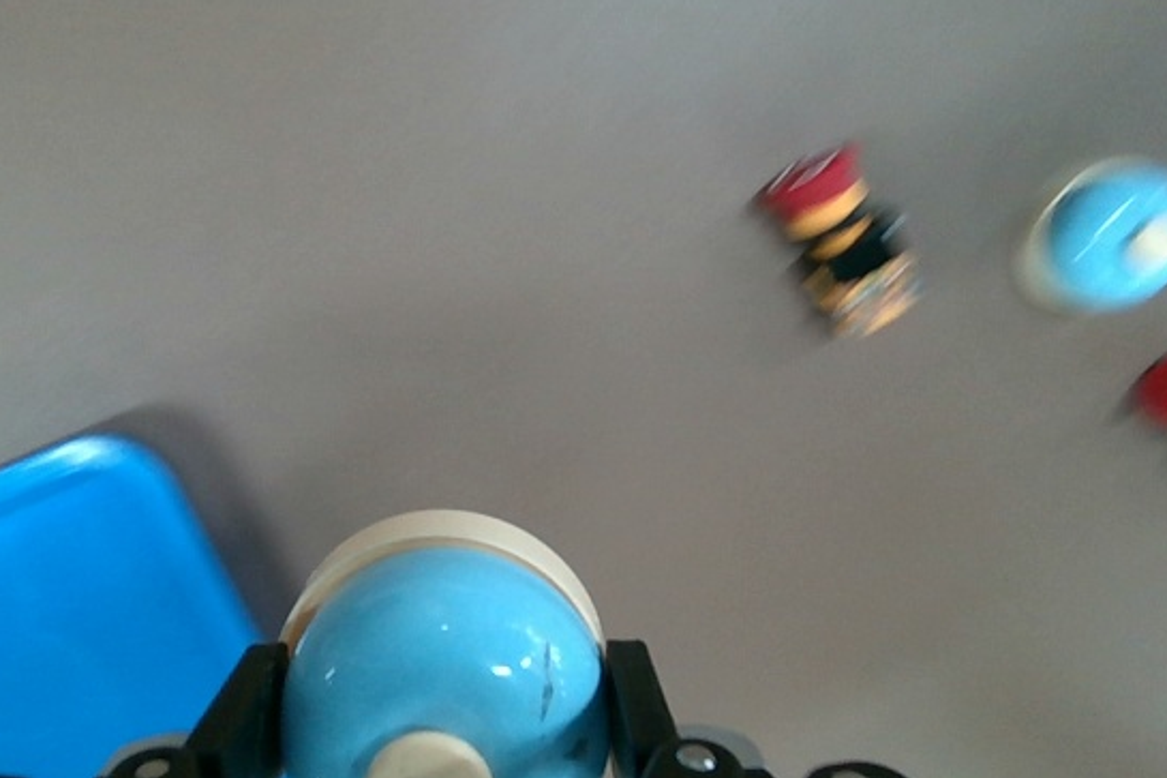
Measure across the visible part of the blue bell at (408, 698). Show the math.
Physical size ≈ 5.3 cm
Edges: (283, 698), (604, 698)
Size in pixels = 604 − 283 = 321 px
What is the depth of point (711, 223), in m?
0.382
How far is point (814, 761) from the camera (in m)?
0.447
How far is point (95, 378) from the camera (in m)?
0.393
